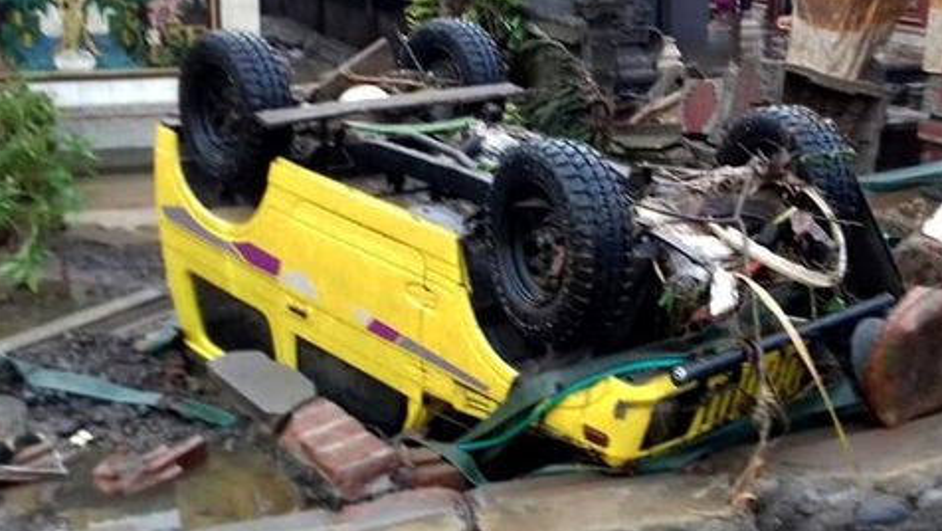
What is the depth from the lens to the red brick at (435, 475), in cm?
441.4
